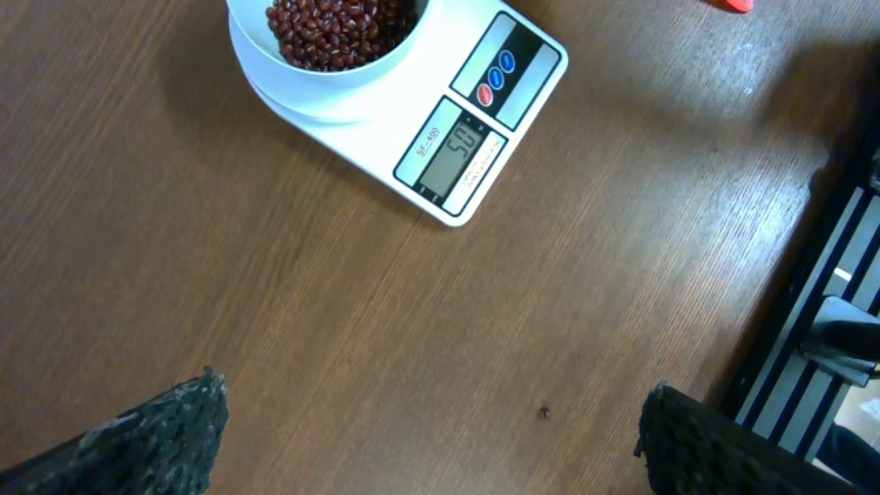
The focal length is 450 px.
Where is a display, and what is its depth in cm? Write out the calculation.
Pixel: (457, 151)
Edges: (430, 190), (471, 129)
Apparent size = sqrt((471 - 430)^2 + (190 - 129)^2) = 73 px
Real size ≈ 5.1 cm
Distance = focal length * real size / apparent size = 450 * 5.1 / 73 = 31.4 cm
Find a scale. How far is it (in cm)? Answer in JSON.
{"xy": [426, 124], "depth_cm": 31.0}
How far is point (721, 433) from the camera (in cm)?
7.4
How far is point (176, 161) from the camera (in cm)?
32.9
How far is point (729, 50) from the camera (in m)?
0.337
